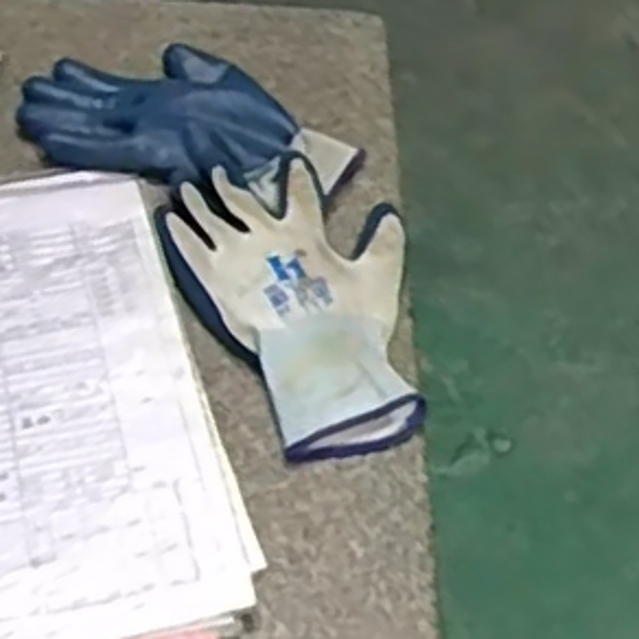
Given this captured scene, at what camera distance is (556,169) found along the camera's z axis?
154.4 cm

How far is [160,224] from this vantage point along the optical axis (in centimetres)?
72.5

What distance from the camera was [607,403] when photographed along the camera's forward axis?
1.353 meters

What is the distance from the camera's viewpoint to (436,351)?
1.344m

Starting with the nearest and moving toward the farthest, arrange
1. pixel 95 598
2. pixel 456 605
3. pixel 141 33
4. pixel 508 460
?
pixel 95 598, pixel 141 33, pixel 456 605, pixel 508 460

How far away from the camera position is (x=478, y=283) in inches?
56.06

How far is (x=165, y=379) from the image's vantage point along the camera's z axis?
0.655m

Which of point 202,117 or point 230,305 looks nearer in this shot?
point 230,305

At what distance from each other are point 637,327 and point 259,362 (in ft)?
2.862

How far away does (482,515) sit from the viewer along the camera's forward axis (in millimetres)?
1229

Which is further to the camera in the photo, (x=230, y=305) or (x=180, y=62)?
(x=180, y=62)

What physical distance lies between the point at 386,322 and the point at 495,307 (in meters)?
0.727

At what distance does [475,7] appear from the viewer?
1.847 m

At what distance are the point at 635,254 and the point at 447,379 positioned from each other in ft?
1.060

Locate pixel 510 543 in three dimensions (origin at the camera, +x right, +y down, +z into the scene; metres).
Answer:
(0.186, 0.217, 1.213)

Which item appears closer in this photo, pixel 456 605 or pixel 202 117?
pixel 202 117

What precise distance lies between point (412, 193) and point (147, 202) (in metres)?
0.798

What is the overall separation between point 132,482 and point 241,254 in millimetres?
160

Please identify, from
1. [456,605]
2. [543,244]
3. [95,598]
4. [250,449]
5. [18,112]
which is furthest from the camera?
[543,244]

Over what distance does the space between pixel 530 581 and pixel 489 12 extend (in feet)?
3.190

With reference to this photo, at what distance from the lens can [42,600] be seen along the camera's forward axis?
566mm

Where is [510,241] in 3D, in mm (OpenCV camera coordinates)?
(230, -94, 1478)

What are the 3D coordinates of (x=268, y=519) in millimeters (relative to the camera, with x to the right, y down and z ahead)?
(-26, 99, 618)
